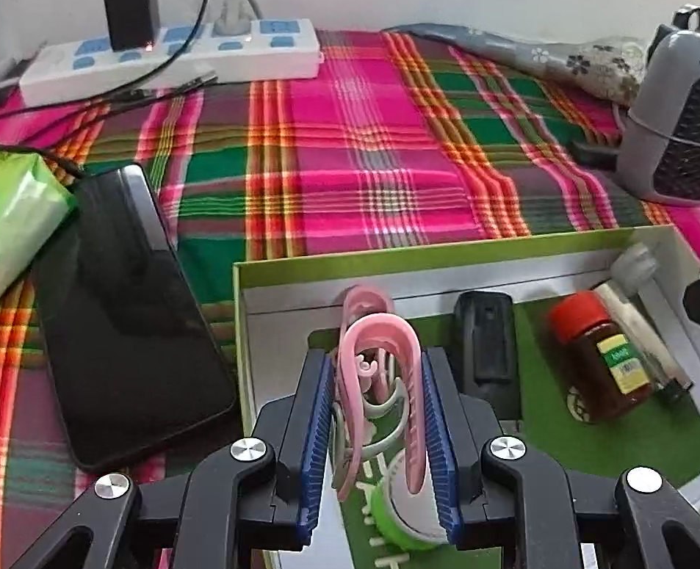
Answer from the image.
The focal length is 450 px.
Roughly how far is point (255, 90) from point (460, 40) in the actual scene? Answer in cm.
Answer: The real-world distance between point (255, 90) and point (460, 40) is approximately 22.0 cm.
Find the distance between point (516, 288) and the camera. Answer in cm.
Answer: Point (516, 288) sits 21.6 cm from the camera.
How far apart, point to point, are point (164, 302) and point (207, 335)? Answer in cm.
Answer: distance from point (164, 302) to point (207, 335) is roughly 2.7 cm
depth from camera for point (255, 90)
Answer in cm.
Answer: The range from the camera to point (255, 90) is 31.2 cm.
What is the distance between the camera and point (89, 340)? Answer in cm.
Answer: In this image, the depth of point (89, 340) is roughly 17.0 cm.
